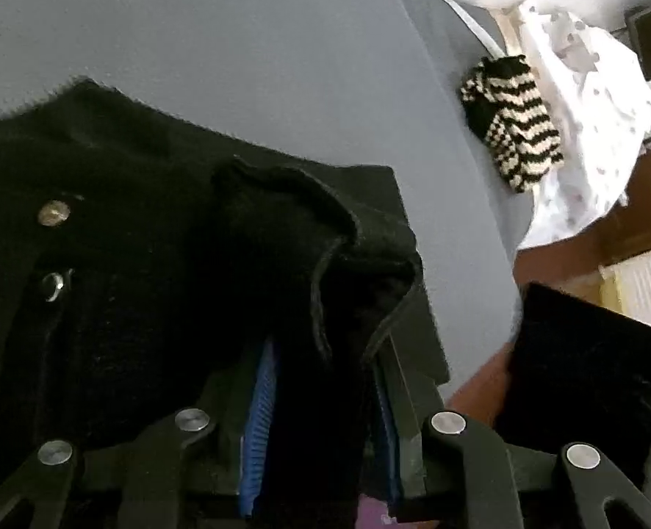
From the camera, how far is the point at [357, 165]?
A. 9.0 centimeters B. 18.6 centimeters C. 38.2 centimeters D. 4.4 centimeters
C
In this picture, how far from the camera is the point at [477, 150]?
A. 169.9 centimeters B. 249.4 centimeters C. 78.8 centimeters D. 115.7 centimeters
C
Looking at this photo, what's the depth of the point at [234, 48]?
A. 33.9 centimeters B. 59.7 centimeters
A
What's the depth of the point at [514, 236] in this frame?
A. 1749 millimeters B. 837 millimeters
B
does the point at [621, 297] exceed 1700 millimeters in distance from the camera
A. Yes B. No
A
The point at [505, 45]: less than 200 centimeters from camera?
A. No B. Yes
B
